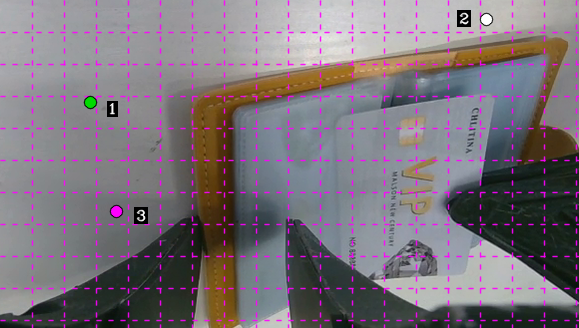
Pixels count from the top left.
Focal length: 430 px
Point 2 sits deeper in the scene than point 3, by 38 mm.
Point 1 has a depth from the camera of 112 mm.
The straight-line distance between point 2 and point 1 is 144 mm.
